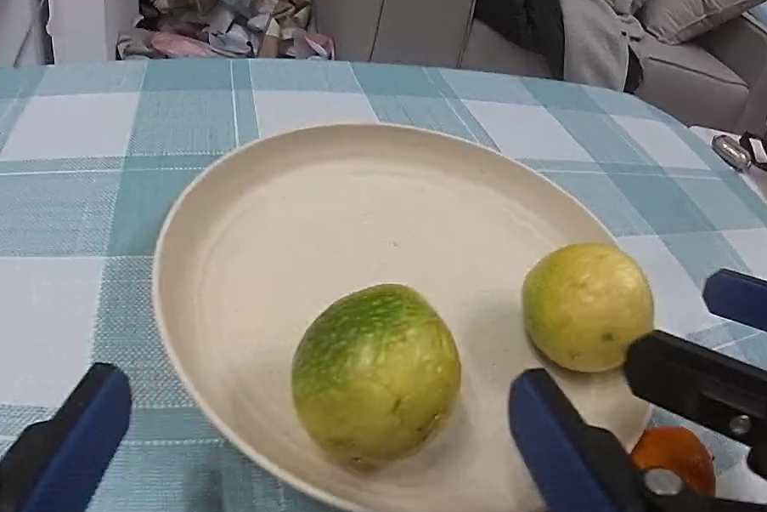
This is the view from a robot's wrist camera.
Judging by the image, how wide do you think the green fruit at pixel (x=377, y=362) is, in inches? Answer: 1.8
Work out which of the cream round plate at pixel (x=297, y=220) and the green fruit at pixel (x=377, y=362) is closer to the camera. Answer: green fruit
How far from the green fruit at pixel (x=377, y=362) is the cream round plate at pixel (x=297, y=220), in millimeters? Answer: 113
